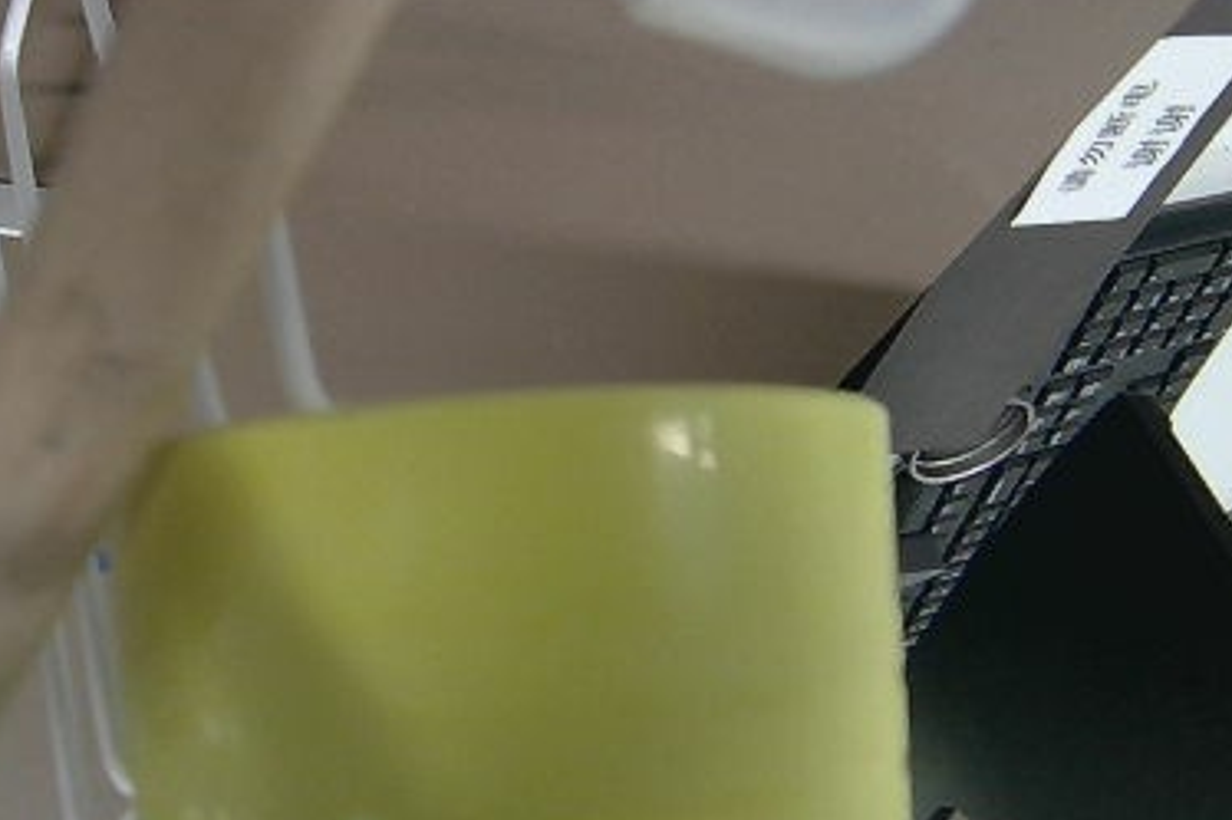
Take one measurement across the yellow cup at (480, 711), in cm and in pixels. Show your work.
True size ≈ 6.1 cm
Edge pixels: (126, 711), (904, 711)
Apparent size = 904 - 126 = 778 px
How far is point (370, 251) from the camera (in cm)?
36.4
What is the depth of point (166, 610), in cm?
11.7
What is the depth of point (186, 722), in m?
0.115
